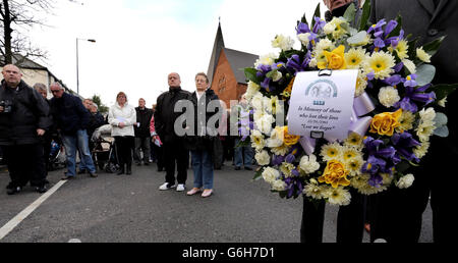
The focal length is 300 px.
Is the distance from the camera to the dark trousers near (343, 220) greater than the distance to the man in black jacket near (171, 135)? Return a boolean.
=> False
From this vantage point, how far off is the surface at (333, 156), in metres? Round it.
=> Approximately 1.60 metres.
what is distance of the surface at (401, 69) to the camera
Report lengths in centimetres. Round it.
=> Estimated at 161 centimetres.
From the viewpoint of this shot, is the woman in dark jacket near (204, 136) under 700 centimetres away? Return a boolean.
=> True
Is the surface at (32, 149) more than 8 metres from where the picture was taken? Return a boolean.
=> False
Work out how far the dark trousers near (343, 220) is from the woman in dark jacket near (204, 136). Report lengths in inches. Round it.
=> Somewhere around 92 inches.
